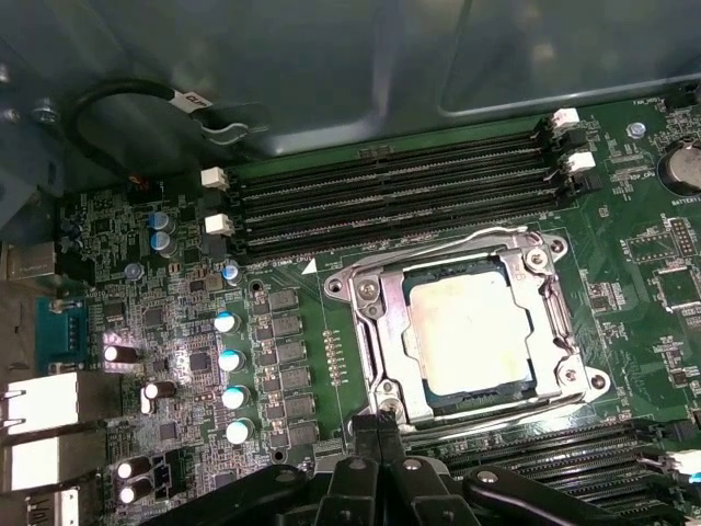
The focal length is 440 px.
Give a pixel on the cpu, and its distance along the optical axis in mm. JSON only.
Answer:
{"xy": [477, 330], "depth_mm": 166}

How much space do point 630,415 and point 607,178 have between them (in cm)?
10.0

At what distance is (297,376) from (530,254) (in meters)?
0.104

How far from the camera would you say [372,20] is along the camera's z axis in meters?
0.134

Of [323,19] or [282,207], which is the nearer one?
[323,19]

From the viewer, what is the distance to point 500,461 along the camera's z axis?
0.522 ft

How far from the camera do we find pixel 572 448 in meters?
0.160

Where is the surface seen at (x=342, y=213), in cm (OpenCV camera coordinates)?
(-0.2, -2.3, 18.4)

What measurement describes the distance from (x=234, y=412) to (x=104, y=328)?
64 millimetres

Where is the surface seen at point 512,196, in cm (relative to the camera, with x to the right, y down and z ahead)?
(7.0, -3.0, 18.6)

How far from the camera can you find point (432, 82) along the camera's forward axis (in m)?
0.167

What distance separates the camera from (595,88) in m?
0.190

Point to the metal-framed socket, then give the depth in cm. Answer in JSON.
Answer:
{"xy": [366, 330], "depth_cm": 17.1}

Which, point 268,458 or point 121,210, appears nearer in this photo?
point 268,458

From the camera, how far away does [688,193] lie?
7.30 inches

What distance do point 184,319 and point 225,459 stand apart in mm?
57

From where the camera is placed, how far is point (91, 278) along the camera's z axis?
180 mm

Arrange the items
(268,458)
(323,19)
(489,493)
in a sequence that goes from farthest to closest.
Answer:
(268,458)
(323,19)
(489,493)

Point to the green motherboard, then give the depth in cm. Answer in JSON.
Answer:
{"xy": [164, 330], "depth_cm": 17.5}

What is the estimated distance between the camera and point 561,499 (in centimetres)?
9.2
